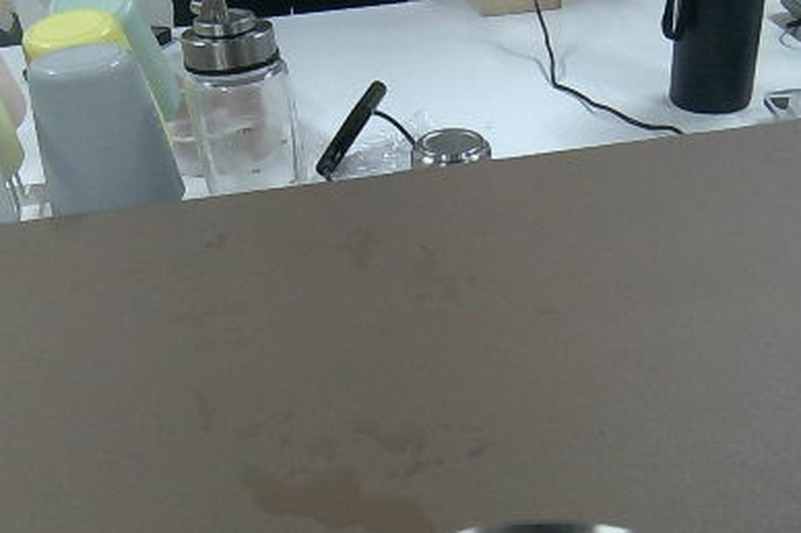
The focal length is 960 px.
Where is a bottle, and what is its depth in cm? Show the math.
Pixel: (240, 104)
Opposite edges: (186, 73), (279, 56)
Span in the image = √((279 − 186)² + (73 − 56)²) = 95 px
Actual span ≈ 5.1 cm
Distance from the camera = focal length × actual span ÷ span in the image = 960 × 5.1 ÷ 95 = 51.5 cm
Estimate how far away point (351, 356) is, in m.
0.382
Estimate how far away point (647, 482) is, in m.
0.317
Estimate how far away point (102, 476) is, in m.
0.334
